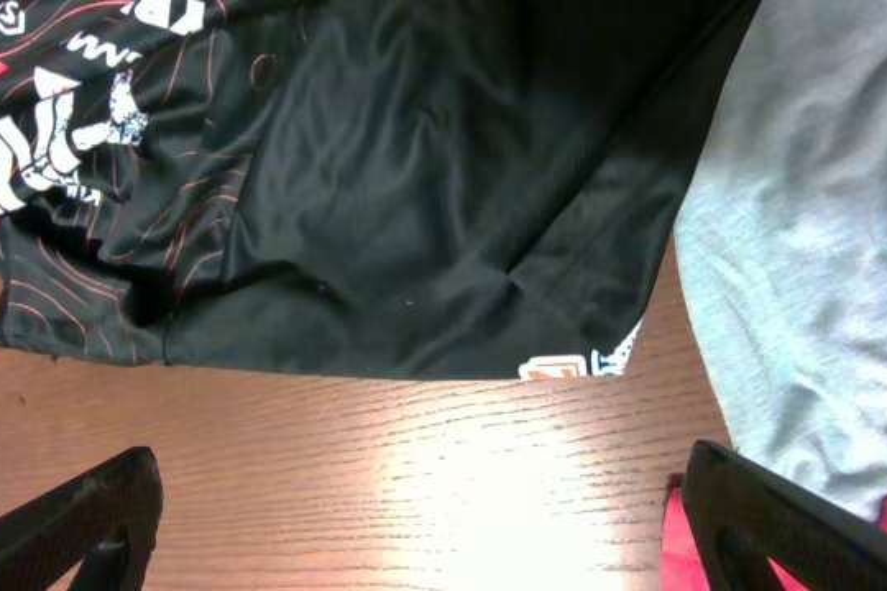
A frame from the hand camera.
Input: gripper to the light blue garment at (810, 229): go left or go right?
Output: right
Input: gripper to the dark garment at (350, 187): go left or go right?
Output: left
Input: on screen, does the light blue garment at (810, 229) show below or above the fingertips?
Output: above
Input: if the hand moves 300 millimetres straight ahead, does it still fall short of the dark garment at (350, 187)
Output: no
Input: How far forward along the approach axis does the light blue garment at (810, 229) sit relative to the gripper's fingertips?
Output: 4.1 inches
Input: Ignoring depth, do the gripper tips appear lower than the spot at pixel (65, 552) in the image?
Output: no
